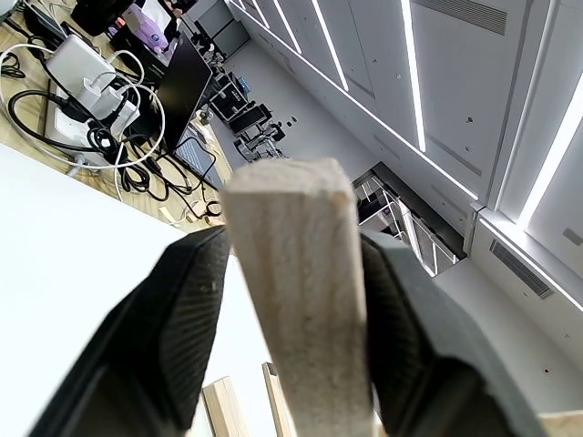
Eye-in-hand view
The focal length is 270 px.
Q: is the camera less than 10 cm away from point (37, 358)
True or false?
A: False.
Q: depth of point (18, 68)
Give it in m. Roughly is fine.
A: Around 0.42 m.
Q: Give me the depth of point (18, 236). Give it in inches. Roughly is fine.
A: Around 11 in.
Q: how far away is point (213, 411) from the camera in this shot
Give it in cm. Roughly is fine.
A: Around 33 cm.
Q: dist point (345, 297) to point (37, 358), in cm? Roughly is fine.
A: Around 29 cm.
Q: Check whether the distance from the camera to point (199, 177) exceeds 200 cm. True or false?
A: False.
